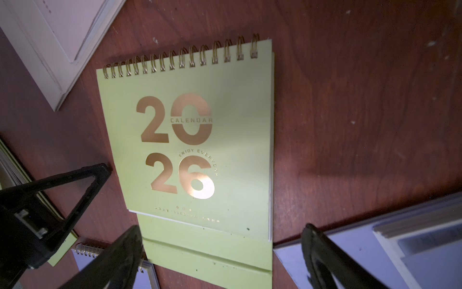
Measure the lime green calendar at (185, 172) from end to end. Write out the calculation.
Physical size ~ 22.3 cm
Edge pixels: (185, 47), (185, 273)
Size in the image = 273 - 47 = 226 px
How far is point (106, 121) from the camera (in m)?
0.161
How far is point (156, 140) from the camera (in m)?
0.146
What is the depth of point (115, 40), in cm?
14.5
